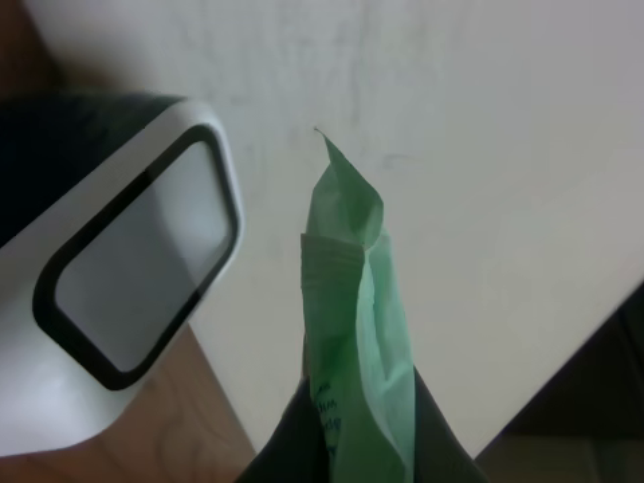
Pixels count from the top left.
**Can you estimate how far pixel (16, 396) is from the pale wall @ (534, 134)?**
Approximately 0.234 meters

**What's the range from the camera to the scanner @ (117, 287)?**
Approximately 0.140 meters

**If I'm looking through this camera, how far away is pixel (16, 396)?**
Approximately 0.127 meters

